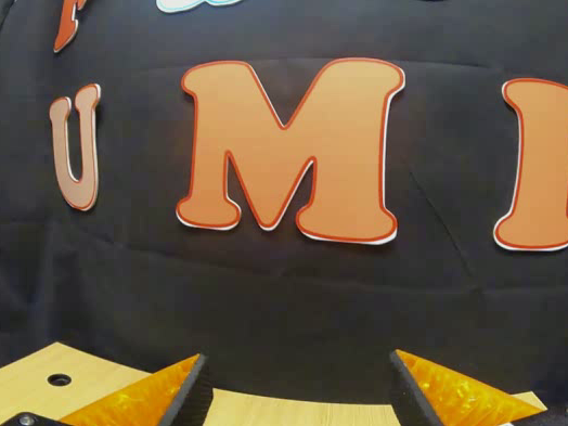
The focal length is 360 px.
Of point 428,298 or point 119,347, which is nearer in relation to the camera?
point 428,298

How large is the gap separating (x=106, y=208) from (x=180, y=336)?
31.7cm

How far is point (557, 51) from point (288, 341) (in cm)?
73.0

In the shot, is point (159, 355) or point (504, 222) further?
point (159, 355)

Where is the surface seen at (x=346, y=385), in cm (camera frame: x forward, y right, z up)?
(54.2, 11.0, -34.9)

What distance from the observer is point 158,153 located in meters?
0.57

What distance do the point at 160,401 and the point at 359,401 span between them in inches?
22.43

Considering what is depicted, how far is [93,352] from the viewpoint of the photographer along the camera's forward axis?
0.70 metres

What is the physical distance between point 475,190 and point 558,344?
1.243 feet

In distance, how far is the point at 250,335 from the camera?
56.9 centimetres

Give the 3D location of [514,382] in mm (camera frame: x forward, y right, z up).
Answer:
(469, 429, -363)

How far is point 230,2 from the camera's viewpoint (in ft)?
1.64

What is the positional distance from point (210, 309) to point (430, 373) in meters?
0.52

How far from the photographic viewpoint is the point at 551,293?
0.43 meters

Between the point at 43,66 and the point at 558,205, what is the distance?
1.14m

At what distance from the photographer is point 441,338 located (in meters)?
0.49

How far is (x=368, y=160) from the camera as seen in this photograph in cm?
48.1

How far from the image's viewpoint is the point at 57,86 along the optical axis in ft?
2.07

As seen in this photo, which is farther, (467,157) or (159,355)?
(159,355)

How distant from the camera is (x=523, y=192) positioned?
0.43 metres

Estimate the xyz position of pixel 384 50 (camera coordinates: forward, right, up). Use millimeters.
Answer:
(455, 151, 277)
